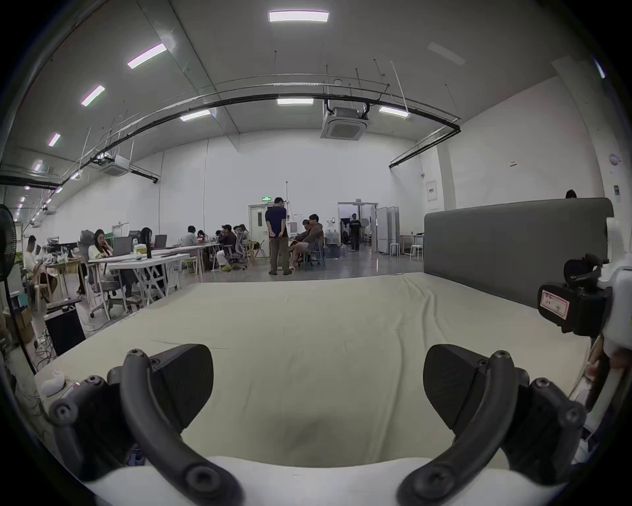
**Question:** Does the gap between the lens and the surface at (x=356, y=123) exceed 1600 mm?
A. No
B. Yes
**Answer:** B

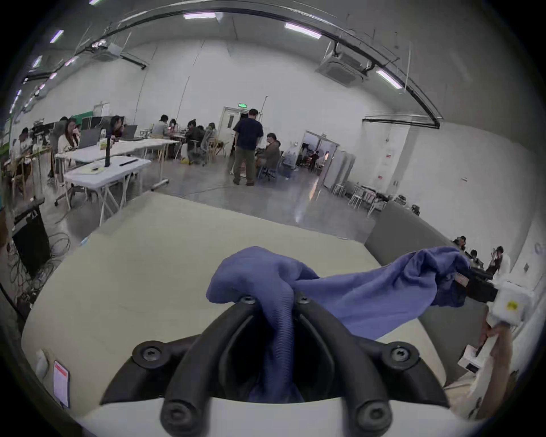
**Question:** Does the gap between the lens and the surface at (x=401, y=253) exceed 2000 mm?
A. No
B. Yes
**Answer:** A

